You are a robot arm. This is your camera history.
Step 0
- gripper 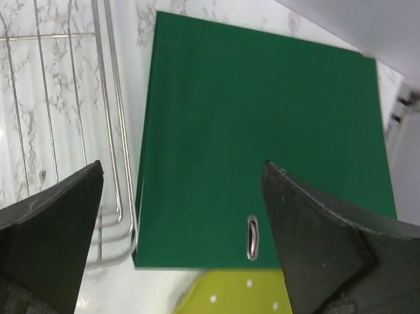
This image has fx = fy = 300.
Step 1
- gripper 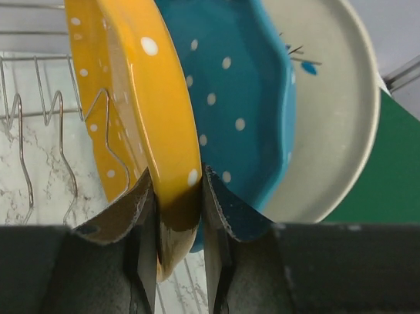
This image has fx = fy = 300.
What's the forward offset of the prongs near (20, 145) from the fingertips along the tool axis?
Ignoring sideways offset, the prongs near (20, 145) are ahead of the fingertips along the tool axis by 8.6 centimetres.
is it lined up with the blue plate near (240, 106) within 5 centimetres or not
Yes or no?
yes
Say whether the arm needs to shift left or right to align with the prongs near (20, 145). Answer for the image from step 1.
For alignment with the prongs near (20, 145), the direction of travel is left.
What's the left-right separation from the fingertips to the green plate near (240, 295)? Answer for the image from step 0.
With respect to the gripper tips, the lateral displacement of the green plate near (240, 295) is 7.1 centimetres right.
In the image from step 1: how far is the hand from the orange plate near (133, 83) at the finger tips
From the end effector fingertips to the orange plate near (133, 83) it is 5.7 centimetres.
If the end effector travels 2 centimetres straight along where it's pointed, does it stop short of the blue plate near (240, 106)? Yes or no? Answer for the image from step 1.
yes
